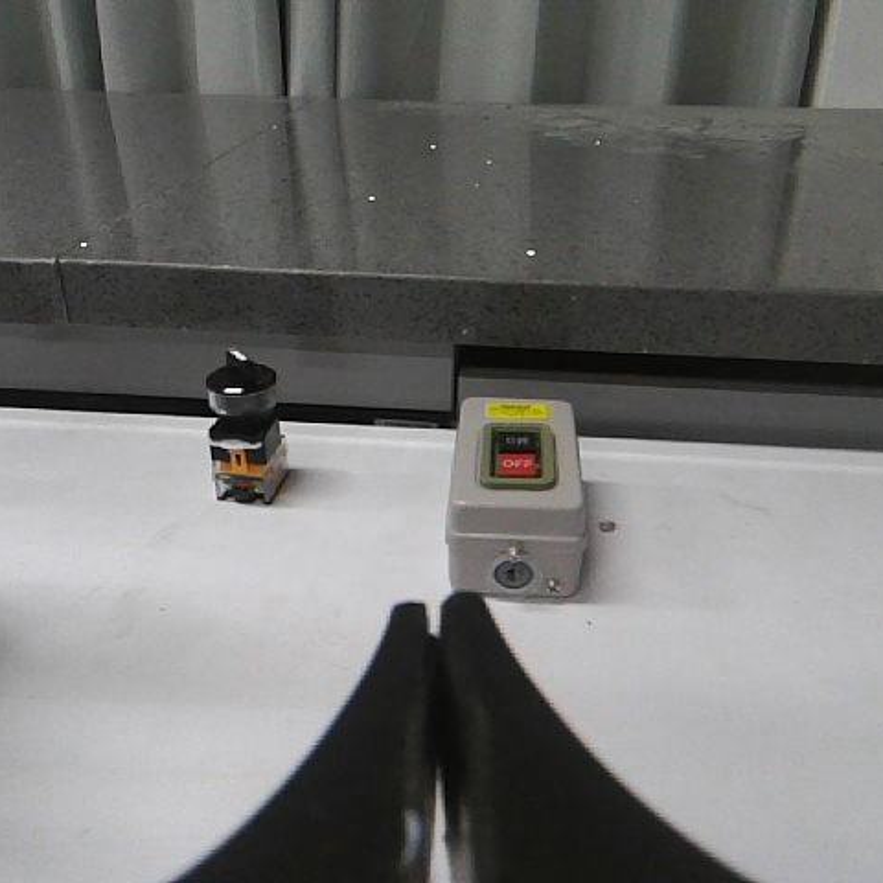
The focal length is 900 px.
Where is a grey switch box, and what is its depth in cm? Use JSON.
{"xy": [516, 532], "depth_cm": 38.2}
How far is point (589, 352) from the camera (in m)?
0.521
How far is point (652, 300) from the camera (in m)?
0.479
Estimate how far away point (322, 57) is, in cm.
104.5
